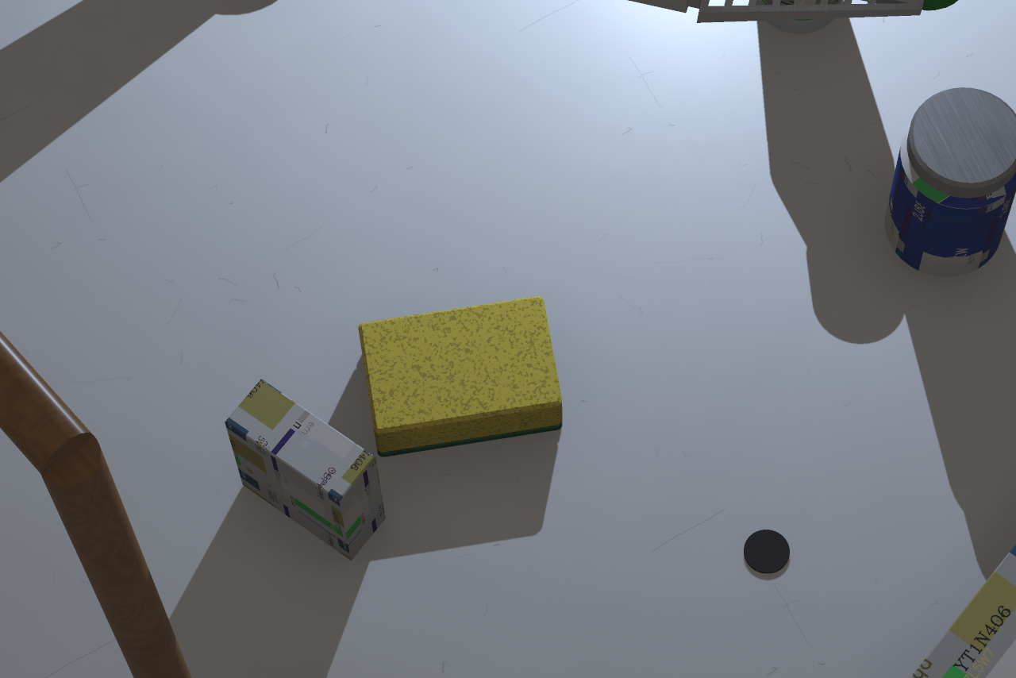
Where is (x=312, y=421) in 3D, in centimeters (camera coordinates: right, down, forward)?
(-9.9, 4.2, 142.4)

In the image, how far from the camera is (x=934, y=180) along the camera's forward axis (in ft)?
4.781

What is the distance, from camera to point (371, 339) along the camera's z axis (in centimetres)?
150.0

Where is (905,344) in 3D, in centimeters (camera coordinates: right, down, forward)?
(21.7, 0.3, 153.1)

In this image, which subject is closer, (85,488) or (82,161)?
(85,488)

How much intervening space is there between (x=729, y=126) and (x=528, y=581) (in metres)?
0.296

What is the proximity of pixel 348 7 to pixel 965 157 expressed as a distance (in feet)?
1.263

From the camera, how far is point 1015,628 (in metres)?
1.423

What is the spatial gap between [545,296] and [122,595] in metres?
0.498

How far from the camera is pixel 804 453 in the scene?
1506 millimetres

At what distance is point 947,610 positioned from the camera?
1.467 m

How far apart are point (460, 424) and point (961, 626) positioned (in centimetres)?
28.1

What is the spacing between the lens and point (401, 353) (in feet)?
4.909

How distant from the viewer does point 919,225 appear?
1500 mm

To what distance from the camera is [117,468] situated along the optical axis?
1510 mm

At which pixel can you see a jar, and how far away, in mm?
[953, 182], 1452 mm

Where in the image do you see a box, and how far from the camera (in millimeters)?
(306, 469), 1413 millimeters

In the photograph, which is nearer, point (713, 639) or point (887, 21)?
point (713, 639)

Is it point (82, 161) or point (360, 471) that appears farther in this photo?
point (82, 161)
